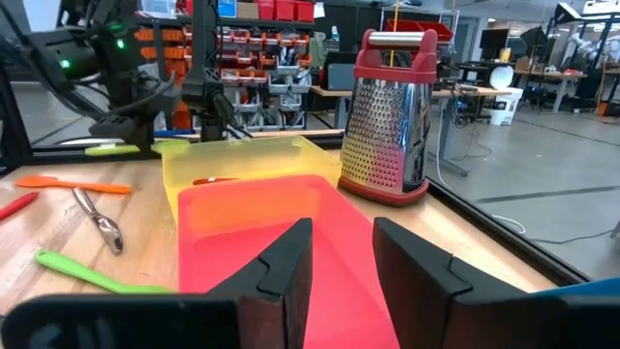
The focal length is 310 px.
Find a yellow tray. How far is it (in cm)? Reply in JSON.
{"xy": [274, 156], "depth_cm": 64.3}
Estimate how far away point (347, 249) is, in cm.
36.8
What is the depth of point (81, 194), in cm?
50.0
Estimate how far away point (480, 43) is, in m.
4.669
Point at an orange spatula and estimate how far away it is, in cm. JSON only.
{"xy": [31, 180], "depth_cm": 53.9}
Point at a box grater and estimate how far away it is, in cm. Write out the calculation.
Pixel: (388, 122)
Endpoints: (382, 202), (394, 33)
Span in pixels = √((394 − 382)² + (202 − 33)²) = 169 px
Actual span ≈ 25.7 cm
Distance from the camera = focal length × actual span ÷ span in pixels = 310 × 25.7 ÷ 169 = 47.1 cm
